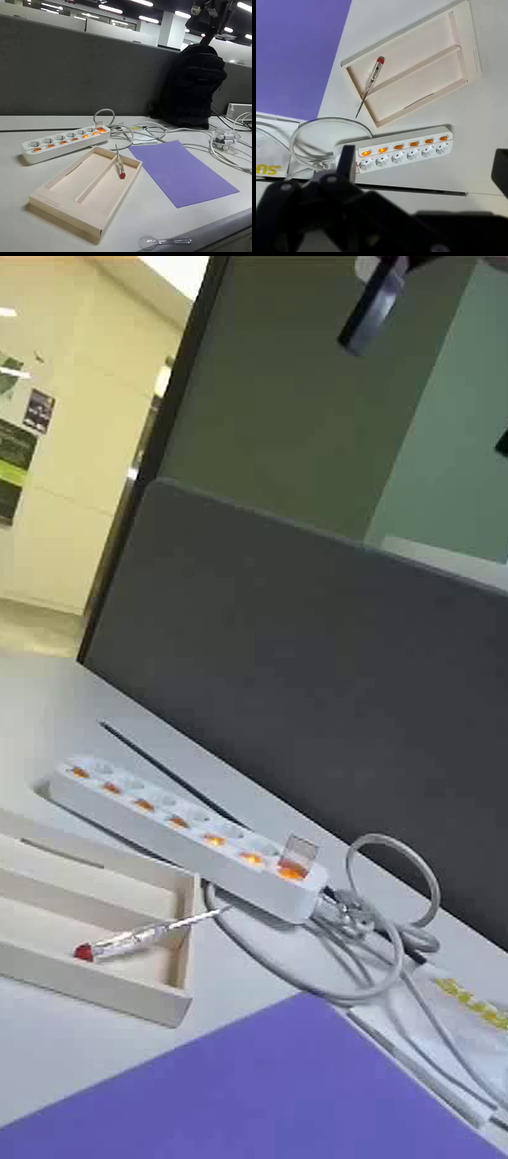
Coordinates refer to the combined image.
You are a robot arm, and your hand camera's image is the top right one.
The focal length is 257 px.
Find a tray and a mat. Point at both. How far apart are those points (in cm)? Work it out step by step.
Tray: at (472, 38), depth ≈ 55.8 cm
Mat: at (260, 52), depth ≈ 48.1 cm
Difference across the image ≈ 42.7 cm
Depth difference = 55.8 - 48.1 = 7.7 cm
Straight-line distance = √(difference across the image² + depth difference²) = √(42.7² + 7.7²) = 43.4 cm
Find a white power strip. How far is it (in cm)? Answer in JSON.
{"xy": [405, 149], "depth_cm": 66.3}
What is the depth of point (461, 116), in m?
0.700
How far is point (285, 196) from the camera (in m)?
0.101
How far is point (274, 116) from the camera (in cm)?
55.4
